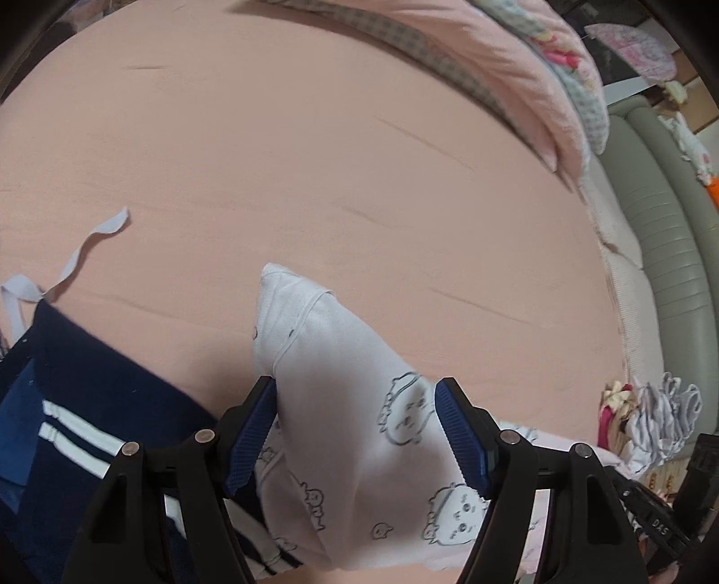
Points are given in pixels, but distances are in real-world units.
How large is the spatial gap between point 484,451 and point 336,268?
0.481 feet

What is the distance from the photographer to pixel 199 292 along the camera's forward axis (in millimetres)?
146

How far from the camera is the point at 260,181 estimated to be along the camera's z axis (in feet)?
0.59

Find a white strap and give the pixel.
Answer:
(112, 224)

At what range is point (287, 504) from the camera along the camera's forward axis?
11.5cm

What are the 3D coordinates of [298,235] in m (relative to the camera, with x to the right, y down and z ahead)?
(-0.040, -0.048, 0.182)

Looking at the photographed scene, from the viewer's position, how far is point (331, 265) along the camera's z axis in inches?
7.32

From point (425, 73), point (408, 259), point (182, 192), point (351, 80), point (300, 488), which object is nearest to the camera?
point (300, 488)

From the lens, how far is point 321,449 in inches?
4.54

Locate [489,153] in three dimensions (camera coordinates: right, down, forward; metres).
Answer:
(0.204, -0.234, 0.344)

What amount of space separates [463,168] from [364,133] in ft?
0.44

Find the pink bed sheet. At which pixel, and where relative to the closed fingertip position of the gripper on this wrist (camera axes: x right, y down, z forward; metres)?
[315,157], offset (-0.034, -0.158, 0.075)

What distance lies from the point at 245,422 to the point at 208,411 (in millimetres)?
69

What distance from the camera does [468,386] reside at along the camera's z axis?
207mm

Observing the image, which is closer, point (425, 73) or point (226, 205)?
point (226, 205)

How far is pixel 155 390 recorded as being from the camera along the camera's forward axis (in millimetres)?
111

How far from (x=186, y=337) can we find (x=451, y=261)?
21.4 centimetres

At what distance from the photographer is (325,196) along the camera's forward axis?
0.20 metres

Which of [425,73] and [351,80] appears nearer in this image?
[351,80]
